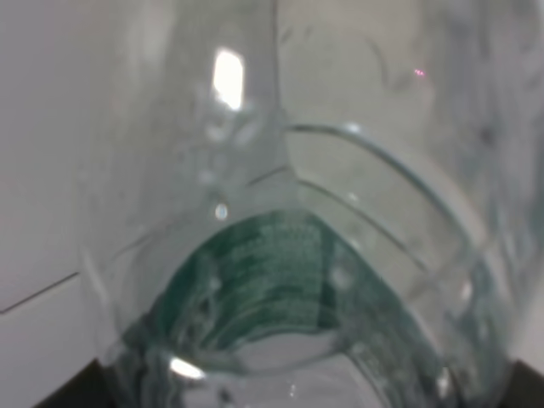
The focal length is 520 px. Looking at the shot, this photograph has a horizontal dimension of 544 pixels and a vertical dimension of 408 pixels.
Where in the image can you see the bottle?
(280, 281)

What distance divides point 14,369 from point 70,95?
19.7cm

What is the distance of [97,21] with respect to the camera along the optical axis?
13.09 inches

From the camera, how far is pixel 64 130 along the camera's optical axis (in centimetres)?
34.5

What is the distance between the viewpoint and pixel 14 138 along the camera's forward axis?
0.33 metres

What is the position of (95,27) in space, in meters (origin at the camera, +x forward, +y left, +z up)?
(0.333, 0.112, 0.111)

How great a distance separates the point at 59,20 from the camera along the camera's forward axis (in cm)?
32.3

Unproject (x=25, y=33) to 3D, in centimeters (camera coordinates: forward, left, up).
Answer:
(31.7, 14.9, 10.2)

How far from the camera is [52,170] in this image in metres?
0.35

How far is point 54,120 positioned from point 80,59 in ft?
0.14

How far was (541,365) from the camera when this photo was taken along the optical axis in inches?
15.00

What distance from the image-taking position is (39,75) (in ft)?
1.08

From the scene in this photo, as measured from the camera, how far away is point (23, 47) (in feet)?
1.05

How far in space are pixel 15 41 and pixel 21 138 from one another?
6.0 cm
